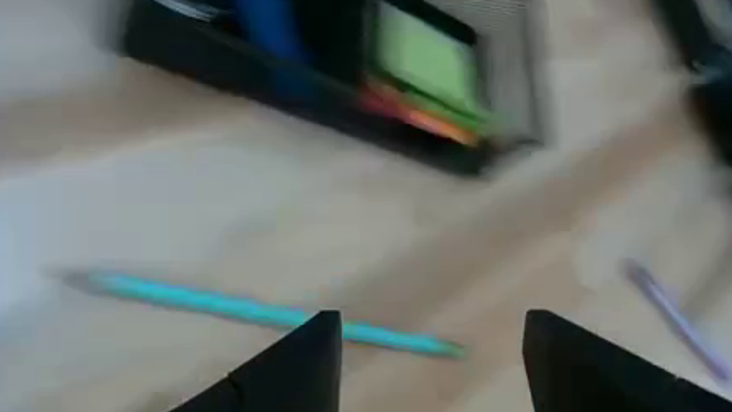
Query: Compare the depth of pixel (x=208, y=300) and pixel (x=570, y=267); which is closer to the camera?
[1] pixel (x=570, y=267)
[2] pixel (x=208, y=300)
Result: 2
Query: Compare pixel (x=677, y=238) with pixel (x=14, y=305): which one is closer to the camera?
[1] pixel (x=14, y=305)
[2] pixel (x=677, y=238)
Result: 1
Query: Quick one: depth of pixel (x=397, y=34)?
[1] 1.052 m
[2] 0.469 m
[3] 0.702 m
[4] 0.313 m
Result: 4
Query: Find the distance between pixel (x=108, y=297) and the camera.
[1] 0.202 m
[2] 0.144 m
Result: 1
Query: Depth reading at pixel (x=317, y=364)?
[1] 0.162 m
[2] 0.323 m
[3] 0.041 m
[4] 0.081 m
Result: 4
Query: Judging from the image, how far is pixel (x=317, y=364) from pixel (x=108, y=297)?
[1] 0.242 m
[2] 0.150 m
Result: 2
